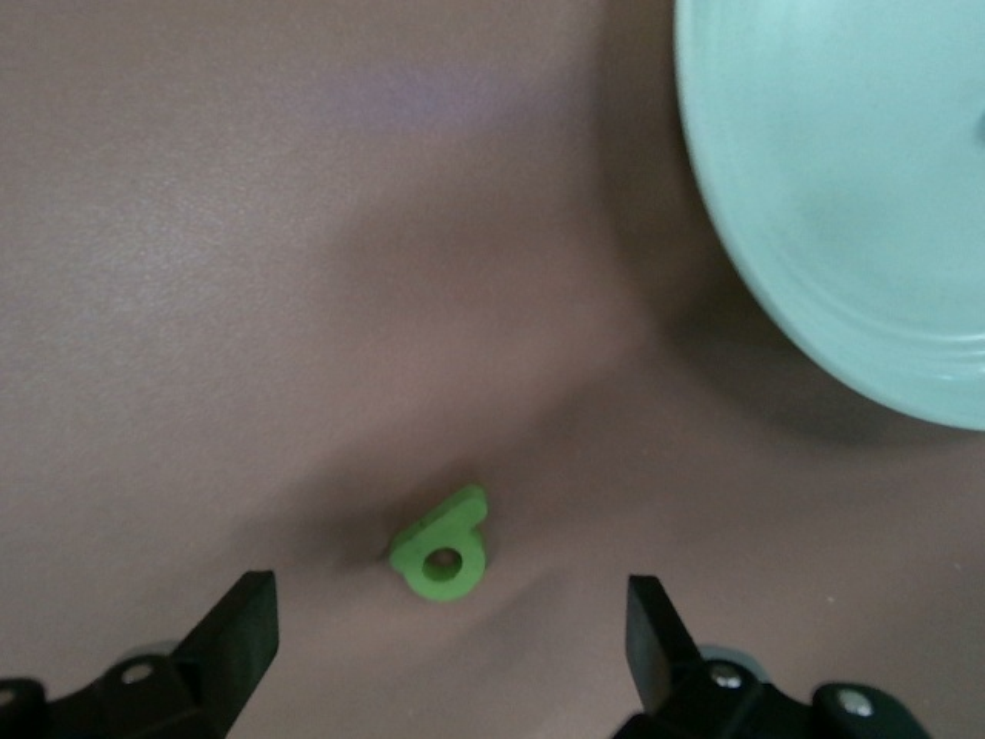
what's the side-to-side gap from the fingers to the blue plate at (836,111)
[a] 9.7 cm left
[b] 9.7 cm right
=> [b]
